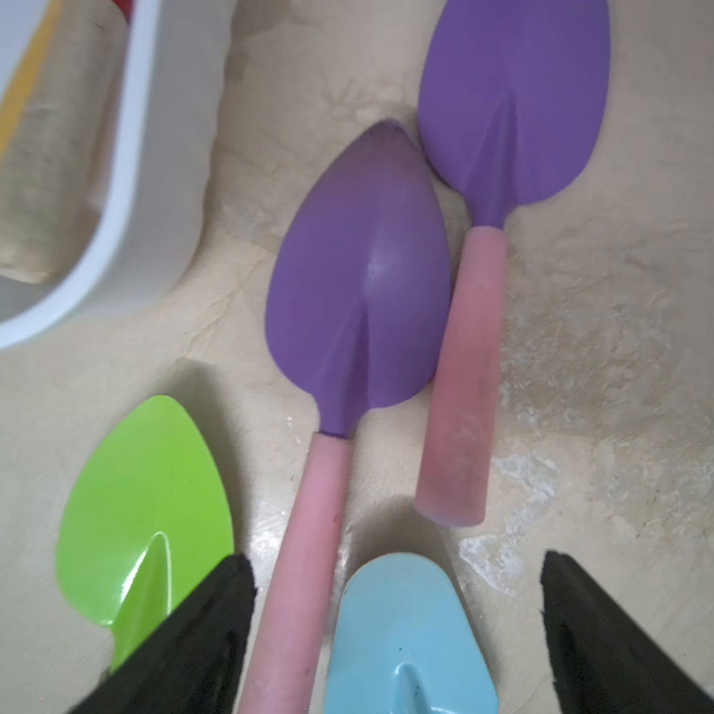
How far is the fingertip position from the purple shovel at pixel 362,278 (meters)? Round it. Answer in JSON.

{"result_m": 0.11}

